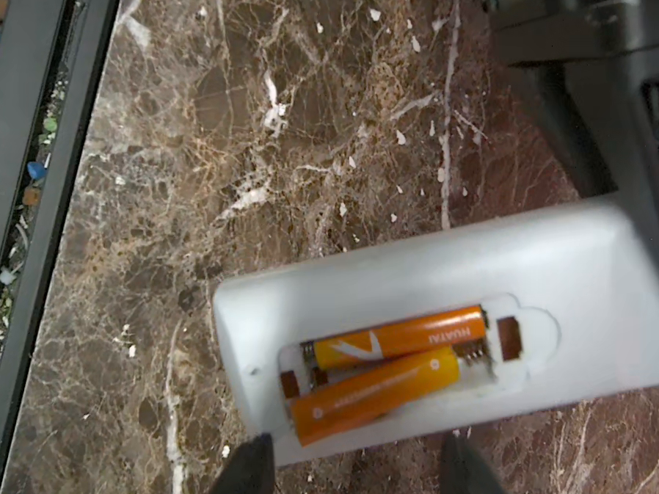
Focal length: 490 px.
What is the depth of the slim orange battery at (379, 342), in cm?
12.1
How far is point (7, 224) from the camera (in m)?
0.224
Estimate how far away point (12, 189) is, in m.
0.224
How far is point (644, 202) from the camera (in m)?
0.106
